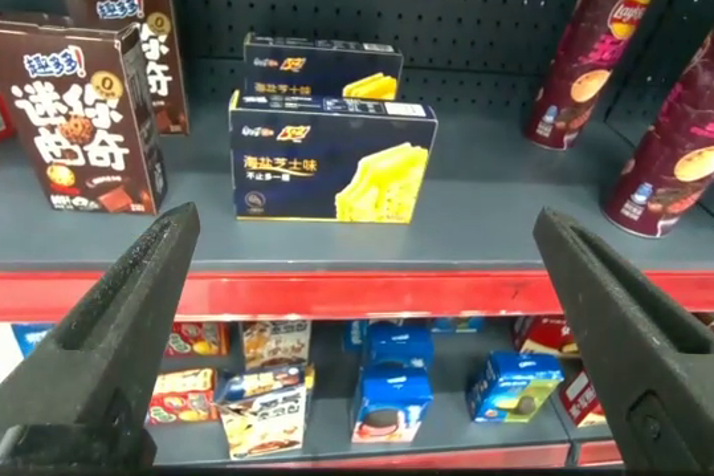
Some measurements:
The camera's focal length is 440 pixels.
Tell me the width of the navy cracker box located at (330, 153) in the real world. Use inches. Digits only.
4.2
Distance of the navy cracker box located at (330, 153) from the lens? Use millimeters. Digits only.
352
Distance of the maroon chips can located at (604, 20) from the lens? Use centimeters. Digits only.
45.1
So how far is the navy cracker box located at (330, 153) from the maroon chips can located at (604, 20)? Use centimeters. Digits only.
33.8
